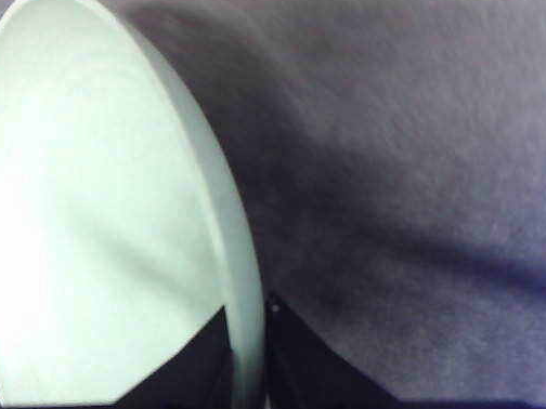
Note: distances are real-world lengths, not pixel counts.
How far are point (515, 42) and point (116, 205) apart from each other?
0.149 metres

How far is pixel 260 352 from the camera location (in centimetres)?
10.6

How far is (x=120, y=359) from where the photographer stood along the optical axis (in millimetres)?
195

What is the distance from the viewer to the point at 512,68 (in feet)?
0.488

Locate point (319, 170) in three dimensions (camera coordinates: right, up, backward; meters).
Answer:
(0.016, 0.012, -0.177)

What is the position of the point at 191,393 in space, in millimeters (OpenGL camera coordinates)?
(-14, -31, -81)

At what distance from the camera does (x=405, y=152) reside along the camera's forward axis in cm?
16.3

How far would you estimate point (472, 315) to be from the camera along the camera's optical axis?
154 millimetres

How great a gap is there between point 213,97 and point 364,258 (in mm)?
88

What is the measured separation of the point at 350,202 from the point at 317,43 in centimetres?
5.8

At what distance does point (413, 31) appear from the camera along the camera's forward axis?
16.2 centimetres

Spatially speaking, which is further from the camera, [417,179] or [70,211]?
[70,211]

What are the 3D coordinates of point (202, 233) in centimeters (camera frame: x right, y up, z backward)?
(-2.4, -1.0, -16.5)

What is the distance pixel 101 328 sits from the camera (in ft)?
0.673

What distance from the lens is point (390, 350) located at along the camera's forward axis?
6.54 inches

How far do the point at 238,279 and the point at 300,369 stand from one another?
0.078 ft

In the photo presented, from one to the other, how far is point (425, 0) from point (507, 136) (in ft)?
0.167

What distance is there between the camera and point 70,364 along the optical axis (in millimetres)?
213

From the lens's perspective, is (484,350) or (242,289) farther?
(484,350)

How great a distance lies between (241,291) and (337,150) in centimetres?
8.4

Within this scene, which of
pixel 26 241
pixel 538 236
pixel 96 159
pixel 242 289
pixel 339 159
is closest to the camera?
pixel 242 289

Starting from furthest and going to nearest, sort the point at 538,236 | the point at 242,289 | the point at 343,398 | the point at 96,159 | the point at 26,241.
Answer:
the point at 26,241 → the point at 96,159 → the point at 538,236 → the point at 242,289 → the point at 343,398

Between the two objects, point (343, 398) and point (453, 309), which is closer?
point (343, 398)
